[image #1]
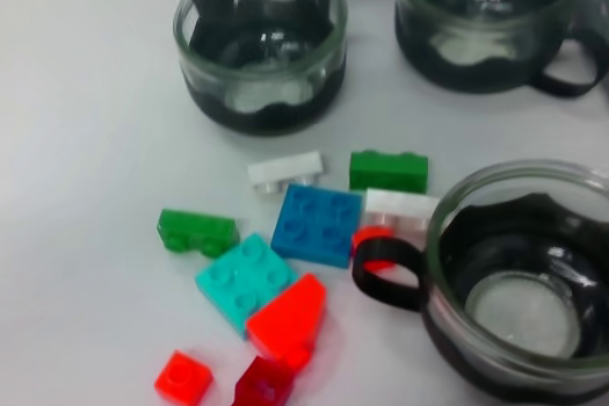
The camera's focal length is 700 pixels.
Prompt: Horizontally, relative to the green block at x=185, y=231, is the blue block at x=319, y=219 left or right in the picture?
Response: right

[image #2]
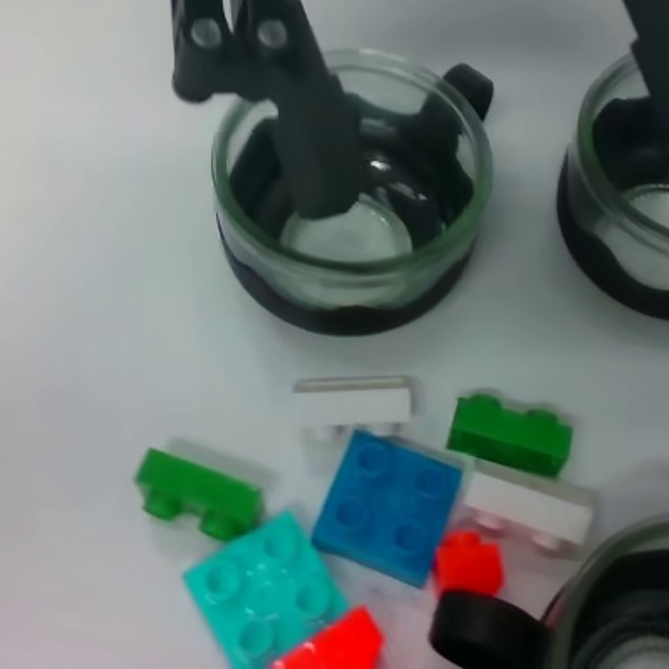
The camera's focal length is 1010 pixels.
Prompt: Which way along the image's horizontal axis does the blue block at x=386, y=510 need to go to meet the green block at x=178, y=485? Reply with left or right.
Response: left

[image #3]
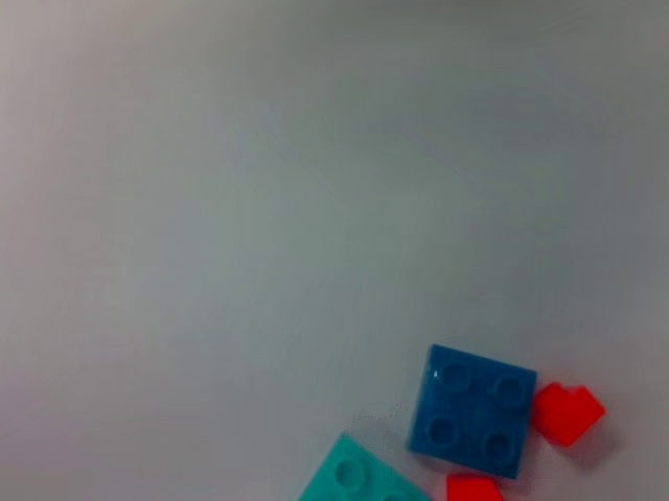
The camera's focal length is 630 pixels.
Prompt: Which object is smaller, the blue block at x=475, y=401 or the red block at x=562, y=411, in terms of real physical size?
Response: the red block

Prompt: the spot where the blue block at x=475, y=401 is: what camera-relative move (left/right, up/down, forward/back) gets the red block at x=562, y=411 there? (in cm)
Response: left: 2.5cm; up: 0.3cm; back: 0.1cm

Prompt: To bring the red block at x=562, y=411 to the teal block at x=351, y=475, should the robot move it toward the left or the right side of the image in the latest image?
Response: left

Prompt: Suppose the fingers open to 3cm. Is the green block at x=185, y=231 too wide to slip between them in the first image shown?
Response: no

